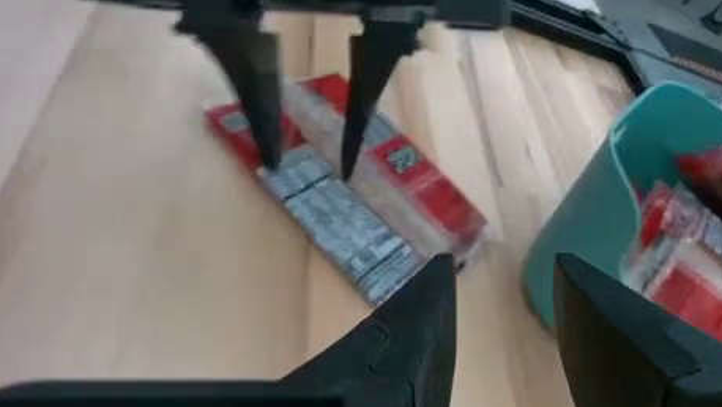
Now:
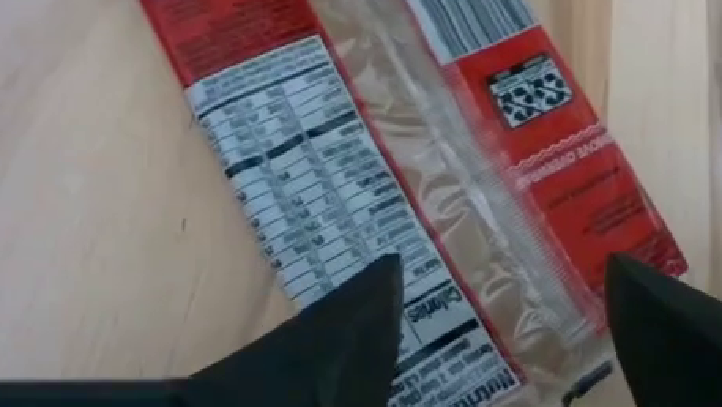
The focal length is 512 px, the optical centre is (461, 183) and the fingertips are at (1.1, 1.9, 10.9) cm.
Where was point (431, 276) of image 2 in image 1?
[379, 230]
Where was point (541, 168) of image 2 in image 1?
[417, 186]
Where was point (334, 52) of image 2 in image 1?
[316, 149]
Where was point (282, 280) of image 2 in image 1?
[318, 237]
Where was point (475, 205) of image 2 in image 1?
[392, 202]
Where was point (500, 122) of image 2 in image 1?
[394, 171]
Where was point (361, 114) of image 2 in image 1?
[335, 172]
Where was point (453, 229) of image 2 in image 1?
[384, 211]
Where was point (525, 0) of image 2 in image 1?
[394, 124]
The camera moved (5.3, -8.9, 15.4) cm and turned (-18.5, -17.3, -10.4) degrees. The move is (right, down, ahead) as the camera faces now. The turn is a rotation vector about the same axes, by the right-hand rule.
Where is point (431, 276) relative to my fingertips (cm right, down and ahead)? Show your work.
In image 1: (379, 230)
Lens distortion: small
Without the rotation = (379, 230) rotated by (18.5, 17.3, 10.4) degrees = (543, 60)
Shift in y = 60 - 276 = -216 px
Pixels from centre = 60 - 183 = -123 px
Depth = (focal length * move down - pixels from centre * move ahead) / shift = (512 * (-8.9) - (-123) * 15.4) / (-216) = (-4556.8 - (-1894.2)) / (-216) = -2662.6 / (-216) = 12.3 cm
Right of the camera = (x - centre x) * depth / focal length = (431 - 461) * 12.3 / 512 = -0.7 cm
Down from the camera = (y - centre y) * depth / focal length = (276 - 183) * 12.3 / 512 = 2.2 cm
From the fingertips = (right, down, depth) - fingertips = (-0.7, 2.2, 12.3) - (1.1, 1.9, 10.9) = (-1.8, 0.3, 1.4) cm
Between the fingers? maybe
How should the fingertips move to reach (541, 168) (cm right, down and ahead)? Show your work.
In image 1: (417, 186)
Lens distortion: small
Without the rotation = (417, 186) rotated by (18.5, 17.3, 10.4) degrees = (592, 19)
Shift in y = 19 - 168 = -149 px
Pixels from centre = 19 - 183 = -164 px
Depth = (focal length * move down - pixels from centre * move ahead) / shift = (512 * (-8.9) - (-164) * 15.4) / (-149) = (-4556.8 - (-2525.6)) / (-149) = -2031.2 / (-149) = 13.6 cm
Right of the camera = (x - centre x) * depth / focal length = (541 - 461) * 13.6 / 512 = 2.1 cm
Down from the camera = (y - centre y) * depth / focal length = (168 - 183) * 13.6 / 512 = -0.4 cm
From the fingertips = (right, down, depth) - fingertips = (2.1, -0.4, 13.6) - (1.1, 1.9, 10.9) = (1.0, -2.3, 2.7) cm
Between the fingers? no
